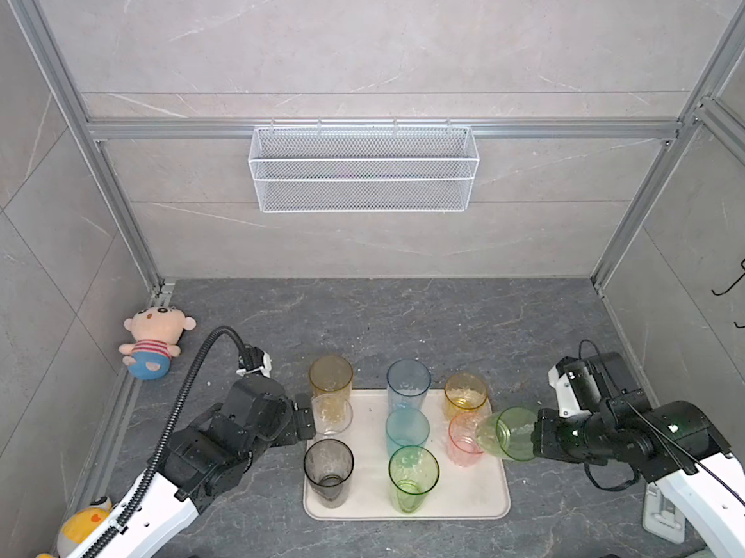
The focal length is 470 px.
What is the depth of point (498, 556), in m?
0.808
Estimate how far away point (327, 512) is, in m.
0.849
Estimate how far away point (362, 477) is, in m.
0.894
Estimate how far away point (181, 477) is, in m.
0.492
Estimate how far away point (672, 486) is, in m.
0.468
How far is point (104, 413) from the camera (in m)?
1.043
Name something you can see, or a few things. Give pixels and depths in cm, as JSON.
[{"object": "tall green glass", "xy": [410, 473], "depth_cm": 76.7}, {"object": "short yellow glass", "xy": [468, 392], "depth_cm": 95.6}, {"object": "dark grey smoked glass", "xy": [327, 474], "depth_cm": 88.7}, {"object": "teal glass", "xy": [403, 427], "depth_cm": 96.3}, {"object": "blue glass", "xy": [409, 379], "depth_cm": 86.5}, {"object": "white wire mesh basket", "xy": [420, 173], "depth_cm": 90.5}]
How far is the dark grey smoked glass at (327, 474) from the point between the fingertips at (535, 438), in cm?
38.4
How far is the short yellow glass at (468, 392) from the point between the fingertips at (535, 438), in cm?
22.4
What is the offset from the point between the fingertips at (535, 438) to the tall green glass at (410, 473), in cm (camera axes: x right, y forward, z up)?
-19.5, 2.4, -6.5
